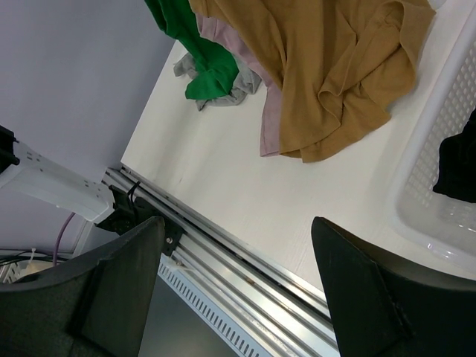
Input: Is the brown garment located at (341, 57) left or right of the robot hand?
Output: Right, I think.
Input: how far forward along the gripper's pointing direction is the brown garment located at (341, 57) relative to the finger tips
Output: Around 38.1 cm forward.
